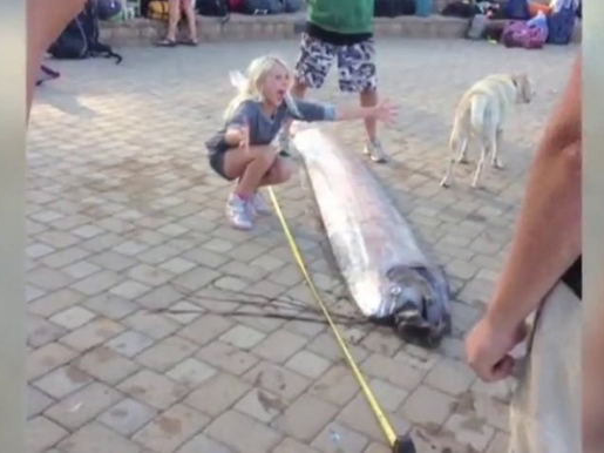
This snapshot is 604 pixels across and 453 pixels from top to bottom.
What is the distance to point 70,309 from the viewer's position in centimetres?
317

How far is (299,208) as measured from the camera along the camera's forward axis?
14.7 feet

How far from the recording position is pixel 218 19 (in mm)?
10744

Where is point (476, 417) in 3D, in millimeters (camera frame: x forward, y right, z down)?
(2601, 525, 573)

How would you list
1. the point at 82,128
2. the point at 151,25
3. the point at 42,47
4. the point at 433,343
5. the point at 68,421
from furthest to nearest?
the point at 151,25, the point at 82,128, the point at 433,343, the point at 68,421, the point at 42,47

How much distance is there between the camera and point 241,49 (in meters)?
10.2

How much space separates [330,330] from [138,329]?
677 millimetres

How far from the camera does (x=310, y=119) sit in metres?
4.41

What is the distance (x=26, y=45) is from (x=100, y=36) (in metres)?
9.61

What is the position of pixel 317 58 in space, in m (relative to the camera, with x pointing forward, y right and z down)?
(5.32, 0.09, -1.03)

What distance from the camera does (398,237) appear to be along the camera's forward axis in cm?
365

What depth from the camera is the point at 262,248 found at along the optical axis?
3891mm

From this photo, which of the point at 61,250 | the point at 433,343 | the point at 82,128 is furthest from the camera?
the point at 82,128

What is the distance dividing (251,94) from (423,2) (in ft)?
29.8

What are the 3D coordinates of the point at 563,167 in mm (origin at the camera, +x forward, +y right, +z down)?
(1120, 339, -77)

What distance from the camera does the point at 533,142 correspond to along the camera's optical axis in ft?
20.2

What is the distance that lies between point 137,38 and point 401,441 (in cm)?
859

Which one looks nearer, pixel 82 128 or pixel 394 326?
pixel 394 326

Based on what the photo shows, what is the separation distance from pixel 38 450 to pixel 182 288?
119 cm

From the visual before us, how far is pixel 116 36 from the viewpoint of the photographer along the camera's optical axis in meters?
9.98

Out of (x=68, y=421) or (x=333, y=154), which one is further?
(x=333, y=154)

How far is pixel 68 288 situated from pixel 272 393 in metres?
1.10

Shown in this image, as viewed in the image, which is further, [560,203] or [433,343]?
[433,343]
